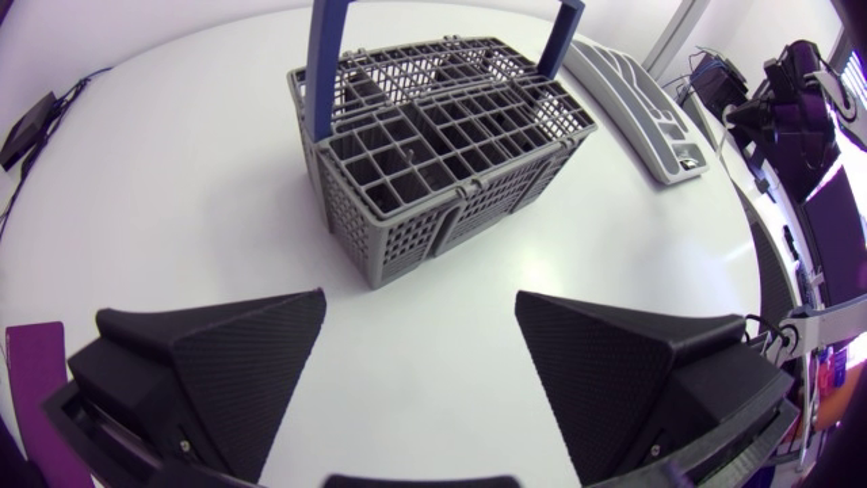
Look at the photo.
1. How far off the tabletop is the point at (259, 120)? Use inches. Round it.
~0 inches
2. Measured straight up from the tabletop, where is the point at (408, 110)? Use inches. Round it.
~5 inches
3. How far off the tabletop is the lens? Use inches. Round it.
~10 inches
